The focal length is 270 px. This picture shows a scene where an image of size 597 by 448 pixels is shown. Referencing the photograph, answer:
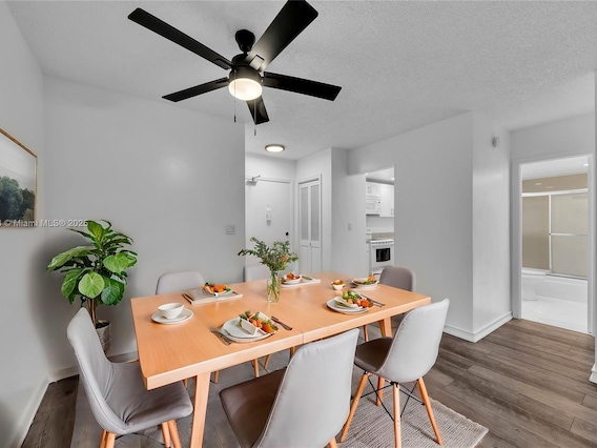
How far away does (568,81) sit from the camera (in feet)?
7.80

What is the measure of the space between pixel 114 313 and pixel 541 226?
764 centimetres

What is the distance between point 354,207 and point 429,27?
3.10m

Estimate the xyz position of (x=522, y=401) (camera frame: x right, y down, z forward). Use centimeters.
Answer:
(160, 126, 198)

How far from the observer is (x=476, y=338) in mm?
2951

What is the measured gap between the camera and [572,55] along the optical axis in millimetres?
2008

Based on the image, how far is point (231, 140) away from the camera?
312cm

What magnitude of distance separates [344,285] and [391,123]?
2.22m

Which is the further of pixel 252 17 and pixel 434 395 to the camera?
pixel 434 395

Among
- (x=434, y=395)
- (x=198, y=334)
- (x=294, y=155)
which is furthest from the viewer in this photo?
(x=294, y=155)

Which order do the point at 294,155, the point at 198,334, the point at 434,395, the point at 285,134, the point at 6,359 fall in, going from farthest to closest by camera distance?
the point at 294,155 > the point at 285,134 > the point at 434,395 > the point at 6,359 > the point at 198,334

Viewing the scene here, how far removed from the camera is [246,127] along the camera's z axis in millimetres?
3429

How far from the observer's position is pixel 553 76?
7.51ft

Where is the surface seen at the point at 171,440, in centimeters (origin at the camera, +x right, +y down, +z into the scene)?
(-58, 98, 120)

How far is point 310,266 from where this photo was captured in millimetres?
4904

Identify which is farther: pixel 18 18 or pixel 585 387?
pixel 585 387

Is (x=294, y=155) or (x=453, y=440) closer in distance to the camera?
(x=453, y=440)

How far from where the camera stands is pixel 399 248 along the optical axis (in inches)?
144

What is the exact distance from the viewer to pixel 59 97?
2.21 m

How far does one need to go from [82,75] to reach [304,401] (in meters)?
2.85

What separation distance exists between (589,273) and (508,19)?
3070 millimetres

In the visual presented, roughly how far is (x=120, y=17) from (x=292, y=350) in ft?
7.94

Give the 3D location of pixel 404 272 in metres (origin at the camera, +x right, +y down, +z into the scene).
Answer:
(0.95, 0.44, 2.48)
